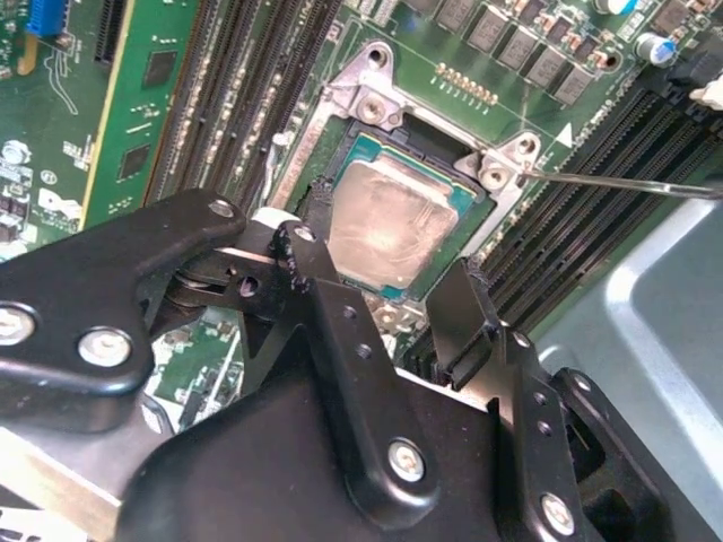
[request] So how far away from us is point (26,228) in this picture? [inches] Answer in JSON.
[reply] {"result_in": 6.6}
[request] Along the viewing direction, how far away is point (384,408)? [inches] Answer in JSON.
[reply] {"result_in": 2.7}
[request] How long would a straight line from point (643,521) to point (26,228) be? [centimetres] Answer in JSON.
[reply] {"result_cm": 20.8}
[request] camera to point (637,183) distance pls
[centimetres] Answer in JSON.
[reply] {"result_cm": 10.7}
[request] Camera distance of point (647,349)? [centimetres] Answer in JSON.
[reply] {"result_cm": 15.2}
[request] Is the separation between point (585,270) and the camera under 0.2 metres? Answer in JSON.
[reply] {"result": true}
